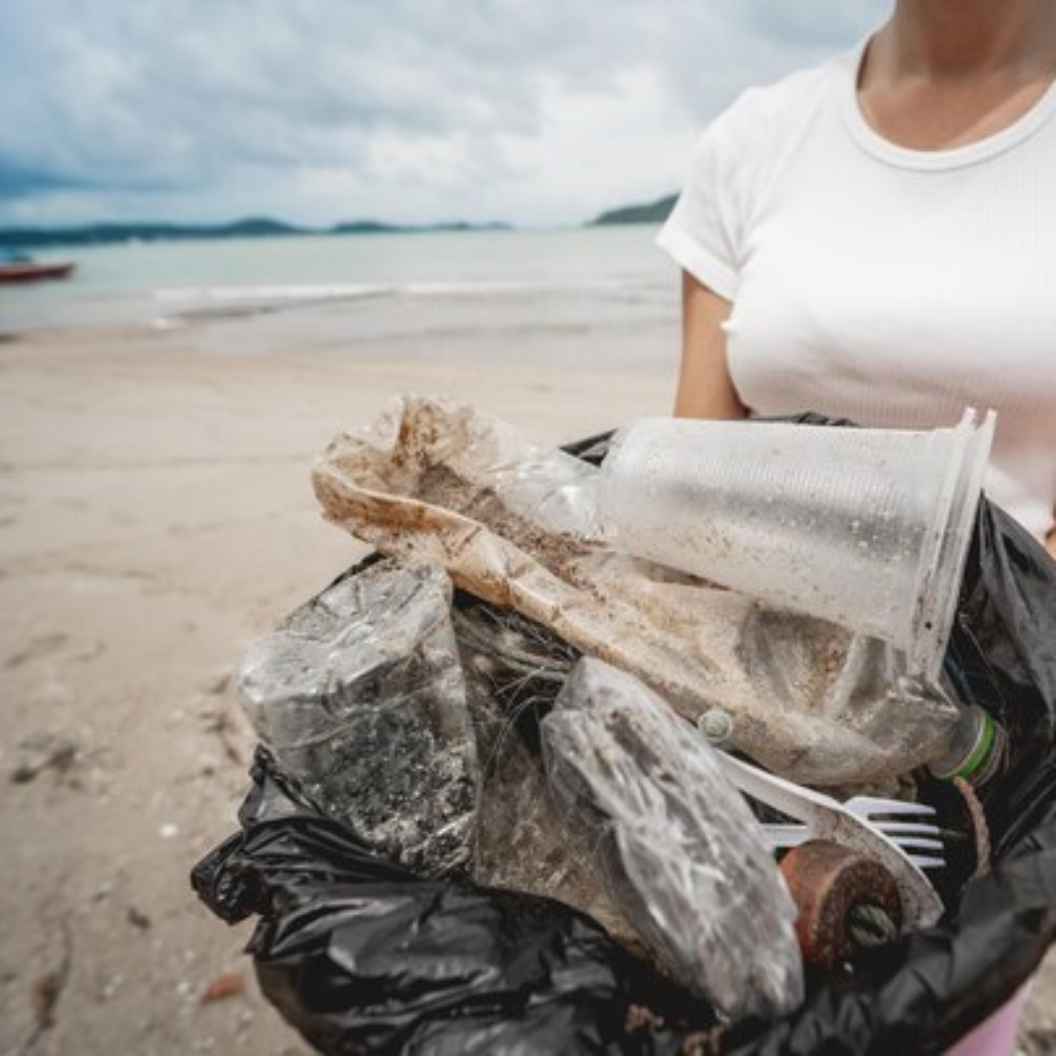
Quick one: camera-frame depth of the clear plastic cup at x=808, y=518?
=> about 34.0 cm
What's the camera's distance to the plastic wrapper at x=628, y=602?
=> about 32.6 cm
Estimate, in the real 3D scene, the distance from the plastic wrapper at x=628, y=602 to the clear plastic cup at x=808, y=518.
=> about 7.3 cm
